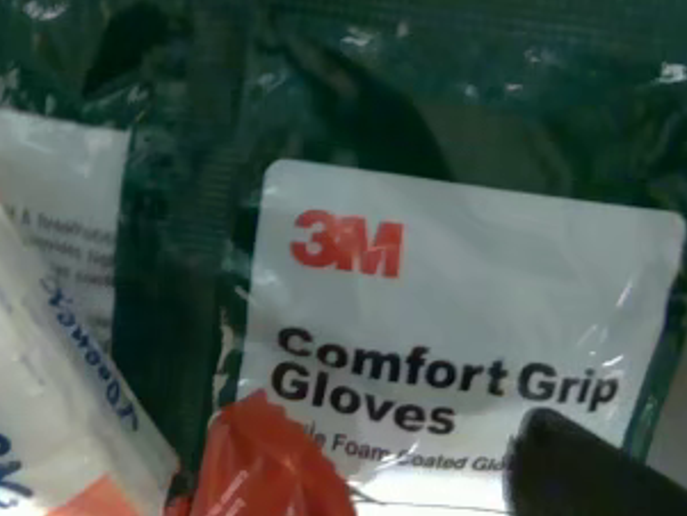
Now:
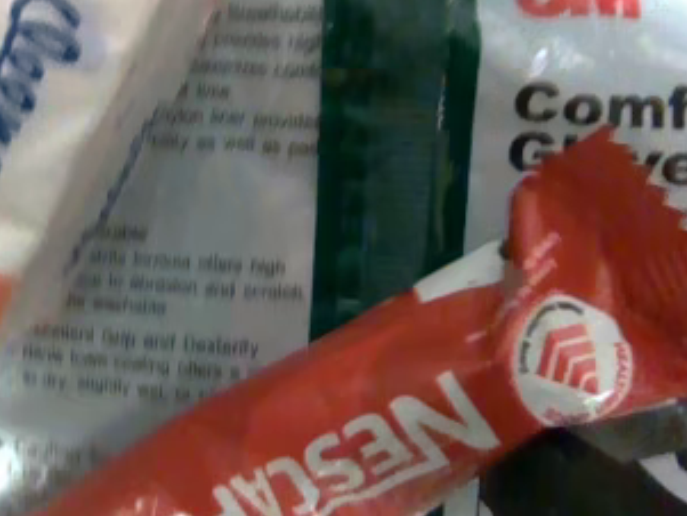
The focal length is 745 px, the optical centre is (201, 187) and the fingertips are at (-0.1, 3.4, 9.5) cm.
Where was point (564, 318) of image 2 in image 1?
out of view
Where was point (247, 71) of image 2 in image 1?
[54, 270]
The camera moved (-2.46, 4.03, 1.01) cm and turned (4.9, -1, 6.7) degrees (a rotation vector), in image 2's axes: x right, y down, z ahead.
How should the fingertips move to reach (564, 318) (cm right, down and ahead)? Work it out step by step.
Same point in image 1: out of view, so can't triangulate
Depth ≈ 8.1 cm
Right of the camera = (x - centre x) · depth / focal length = (564 - 201) · 8.1 / 745 = 3.9 cm
Down from the camera = (y - centre y) · depth / focal length = (318 - 187) · 8.1 / 745 = 1.4 cm
Offset = (right, down, depth) - fingertips = (3.9, 1.4, 8.1) - (-0.1, 3.4, 9.5) = (4.0, -2.0, -1.4) cm
Between the fingers? no
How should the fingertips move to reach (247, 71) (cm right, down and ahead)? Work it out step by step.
Same point in image 1: (54, 270)
Lens distortion: small
Without the rotation = (54, 270) rotated by (-4.9, 1, -6.7) degrees = (80, 351)
Disparity in y = 351 - 71 = 280 px
Pixels from centre = 351 - 187 = 164 px
Depth = (focal length · move down - pixels from centre · move ahead) / disparity = (745 · 4.03 - 164 · 1.01) / 280 = (3002.35 - 165.64) / 280 = 2836.71 / 280 = 10.1 cm
Right of the camera = (x - centre x) · depth / focal length = (247 - 201) · 10.1 / 745 = 0.6 cm
Down from the camera = (y - centre y) · depth / focal length = (71 - 187) · 10.1 / 745 = -1.6 cm
Offset = (right, down, depth) - fingertips = (0.6, -1.6, 10.1) - (-0.1, 3.4, 9.5) = (0.7, -5.0, 0.6) cm
Between the fingers? no
